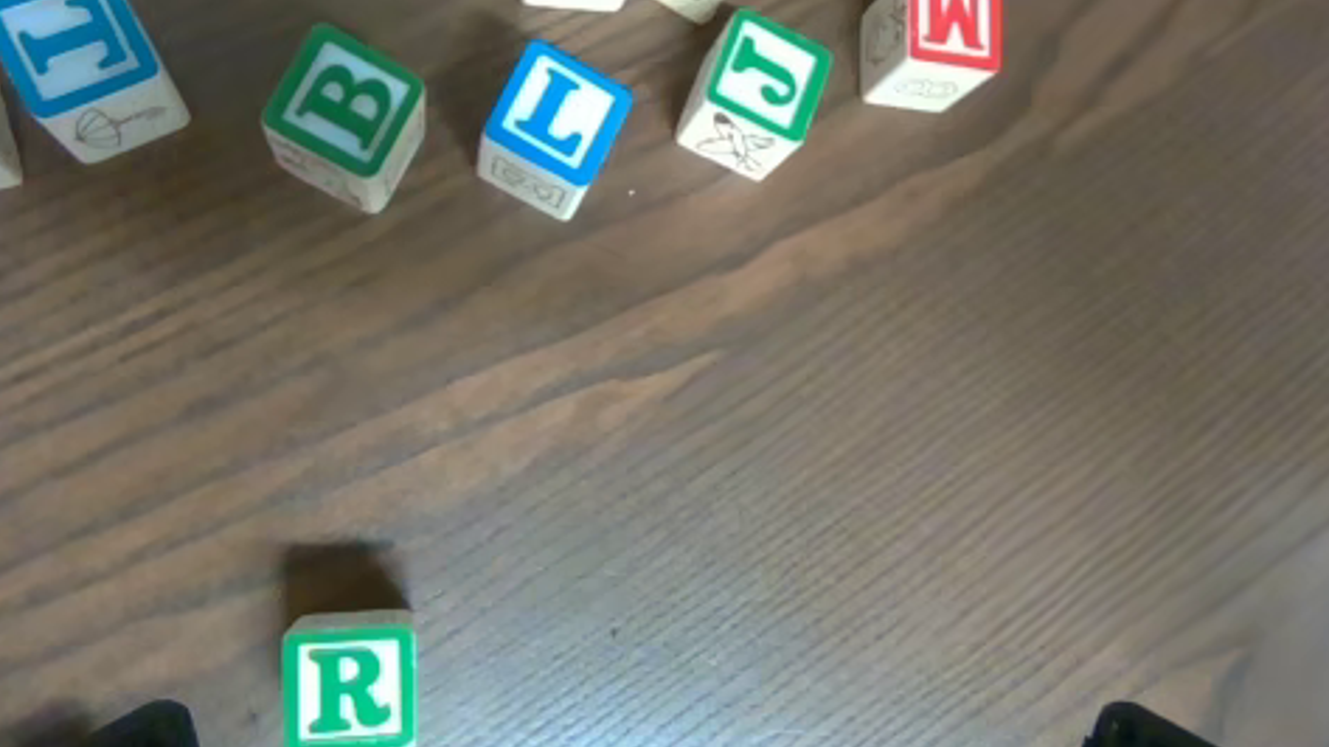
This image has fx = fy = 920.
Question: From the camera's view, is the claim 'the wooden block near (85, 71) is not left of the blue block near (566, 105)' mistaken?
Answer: Yes

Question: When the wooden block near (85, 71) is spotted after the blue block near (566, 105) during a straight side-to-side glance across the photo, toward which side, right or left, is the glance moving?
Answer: Left

